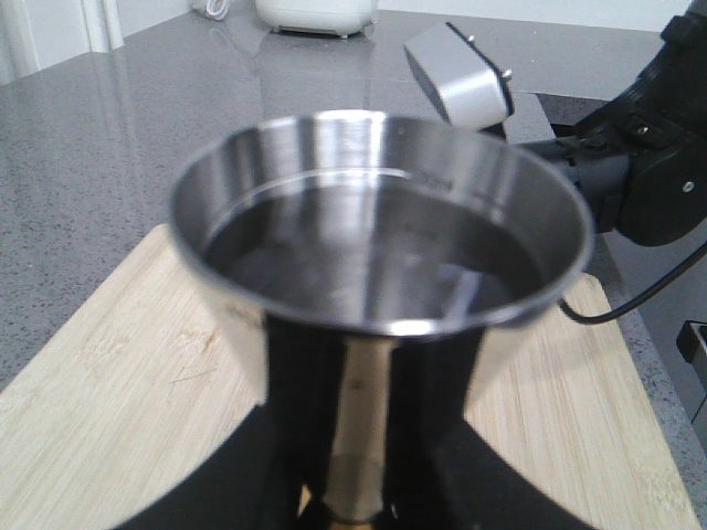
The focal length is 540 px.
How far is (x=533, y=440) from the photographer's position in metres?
0.228

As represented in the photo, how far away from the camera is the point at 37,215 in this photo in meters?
0.392

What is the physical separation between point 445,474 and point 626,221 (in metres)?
0.264

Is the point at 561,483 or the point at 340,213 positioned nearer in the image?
the point at 340,213

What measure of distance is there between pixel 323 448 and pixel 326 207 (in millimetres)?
37

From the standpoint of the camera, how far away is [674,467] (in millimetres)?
219

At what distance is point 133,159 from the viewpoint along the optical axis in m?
0.482

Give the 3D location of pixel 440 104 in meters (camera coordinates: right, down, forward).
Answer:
(0.038, -0.060, 0.238)

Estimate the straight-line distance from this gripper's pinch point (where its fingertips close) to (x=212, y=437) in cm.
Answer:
12.7

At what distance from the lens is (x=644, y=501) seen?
206mm

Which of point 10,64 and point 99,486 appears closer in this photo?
point 99,486

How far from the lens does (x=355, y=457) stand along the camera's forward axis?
6.5cm

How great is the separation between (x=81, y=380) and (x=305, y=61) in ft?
2.154

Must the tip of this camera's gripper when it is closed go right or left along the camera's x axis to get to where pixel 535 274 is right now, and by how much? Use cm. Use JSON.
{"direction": "right", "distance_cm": 2.5}

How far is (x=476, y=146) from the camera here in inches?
3.15

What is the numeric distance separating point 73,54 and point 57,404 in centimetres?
66.3

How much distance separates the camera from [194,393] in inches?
9.43

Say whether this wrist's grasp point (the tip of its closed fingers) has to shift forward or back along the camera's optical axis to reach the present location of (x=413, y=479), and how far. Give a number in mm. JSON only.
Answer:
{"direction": "back", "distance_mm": 42}

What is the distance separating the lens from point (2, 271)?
334mm

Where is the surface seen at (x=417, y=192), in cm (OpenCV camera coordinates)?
(1.0, -0.8, 8.6)

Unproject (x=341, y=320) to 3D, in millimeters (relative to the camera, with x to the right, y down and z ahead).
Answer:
(-1, 7, 46)

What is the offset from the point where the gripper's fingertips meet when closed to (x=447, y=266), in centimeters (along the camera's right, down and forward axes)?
(1.5, -2.9, -2.9)

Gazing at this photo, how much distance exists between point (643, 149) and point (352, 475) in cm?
27.8

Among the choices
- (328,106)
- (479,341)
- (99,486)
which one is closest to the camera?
(479,341)

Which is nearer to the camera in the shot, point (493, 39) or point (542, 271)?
point (542, 271)

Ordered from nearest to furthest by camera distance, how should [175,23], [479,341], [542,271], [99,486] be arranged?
[479,341]
[542,271]
[99,486]
[175,23]

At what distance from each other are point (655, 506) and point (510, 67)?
0.755m
